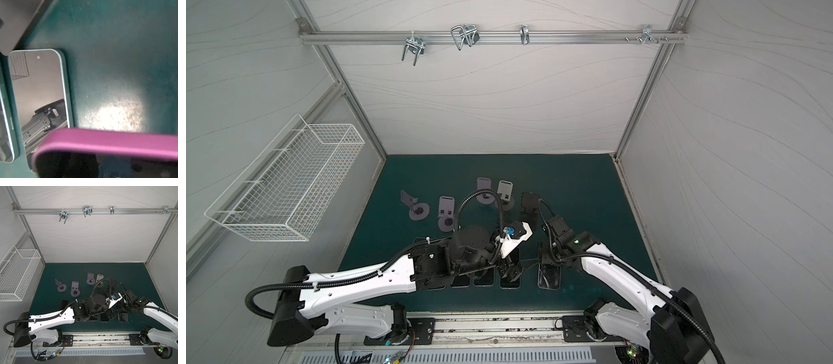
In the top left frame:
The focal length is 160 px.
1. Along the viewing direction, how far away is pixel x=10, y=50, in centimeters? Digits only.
21.5
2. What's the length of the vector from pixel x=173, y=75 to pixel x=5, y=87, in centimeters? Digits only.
20.9
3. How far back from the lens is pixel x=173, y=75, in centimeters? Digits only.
13.1
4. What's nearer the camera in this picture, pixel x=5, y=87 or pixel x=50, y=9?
pixel x=50, y=9
